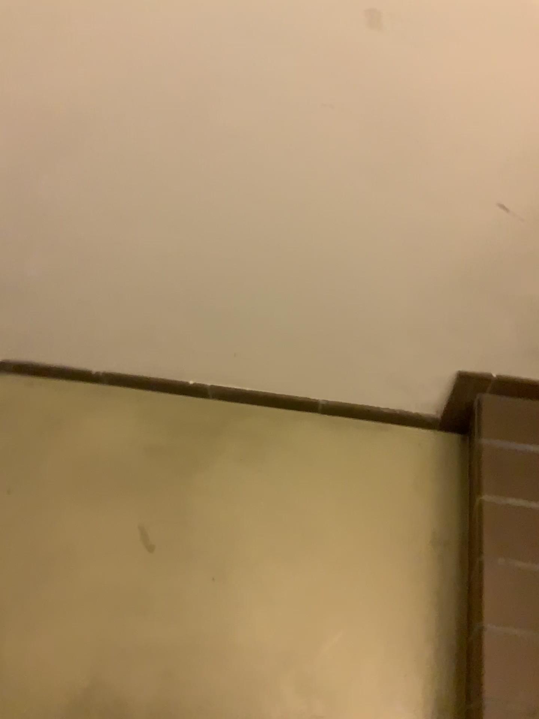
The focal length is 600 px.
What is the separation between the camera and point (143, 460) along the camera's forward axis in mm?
1323

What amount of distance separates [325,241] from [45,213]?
17.6 inches

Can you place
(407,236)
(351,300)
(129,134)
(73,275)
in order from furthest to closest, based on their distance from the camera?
(73,275), (351,300), (407,236), (129,134)

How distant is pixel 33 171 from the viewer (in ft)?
2.89

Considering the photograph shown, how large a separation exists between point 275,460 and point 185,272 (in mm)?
495

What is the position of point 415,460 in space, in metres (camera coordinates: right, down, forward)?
(0.32, 0.23, 1.29)

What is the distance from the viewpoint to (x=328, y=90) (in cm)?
69

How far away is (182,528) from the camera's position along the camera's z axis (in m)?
1.24

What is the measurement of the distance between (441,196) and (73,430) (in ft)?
3.17

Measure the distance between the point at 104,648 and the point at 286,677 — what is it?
0.34m

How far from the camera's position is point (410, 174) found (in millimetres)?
769

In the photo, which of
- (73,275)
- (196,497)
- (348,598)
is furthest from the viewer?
(196,497)

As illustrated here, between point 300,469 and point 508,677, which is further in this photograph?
point 300,469

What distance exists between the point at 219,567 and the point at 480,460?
541mm

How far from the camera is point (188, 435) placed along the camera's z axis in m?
1.35

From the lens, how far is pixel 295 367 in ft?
4.04

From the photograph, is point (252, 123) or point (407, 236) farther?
point (407, 236)

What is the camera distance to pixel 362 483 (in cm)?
127

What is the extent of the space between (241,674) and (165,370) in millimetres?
618

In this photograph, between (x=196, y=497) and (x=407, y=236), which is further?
(x=196, y=497)

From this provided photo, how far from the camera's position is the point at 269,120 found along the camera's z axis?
73 cm

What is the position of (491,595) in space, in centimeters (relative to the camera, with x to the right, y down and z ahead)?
(36, 39, 98)

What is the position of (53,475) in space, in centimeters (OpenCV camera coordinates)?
(-47, 27, 132)
